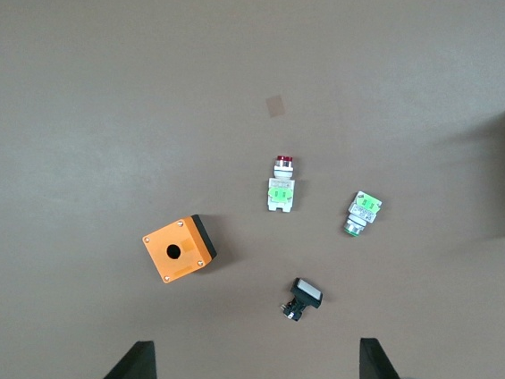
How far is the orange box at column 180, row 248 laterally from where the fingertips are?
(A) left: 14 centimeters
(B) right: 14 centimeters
A

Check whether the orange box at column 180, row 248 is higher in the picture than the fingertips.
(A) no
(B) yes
B

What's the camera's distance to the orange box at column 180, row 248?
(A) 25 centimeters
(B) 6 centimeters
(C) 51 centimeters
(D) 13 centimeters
C

